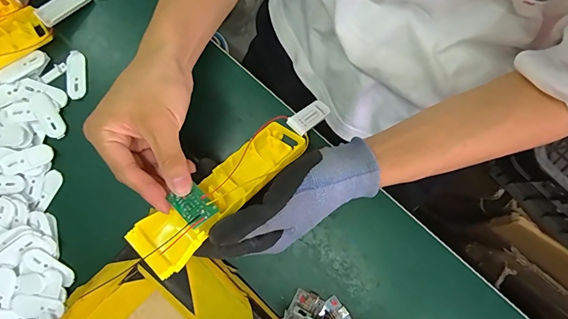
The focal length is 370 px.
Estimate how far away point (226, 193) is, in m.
0.297
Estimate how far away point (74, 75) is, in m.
0.380
